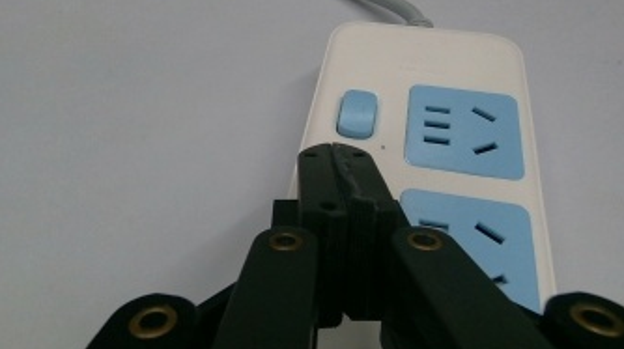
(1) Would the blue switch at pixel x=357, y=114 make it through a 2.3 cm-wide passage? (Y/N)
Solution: Y.
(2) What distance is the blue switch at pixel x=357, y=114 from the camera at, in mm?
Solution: 129 mm.
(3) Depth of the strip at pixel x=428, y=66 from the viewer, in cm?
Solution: 14 cm.
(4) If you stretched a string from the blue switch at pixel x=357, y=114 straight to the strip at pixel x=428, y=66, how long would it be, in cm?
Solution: 4 cm.
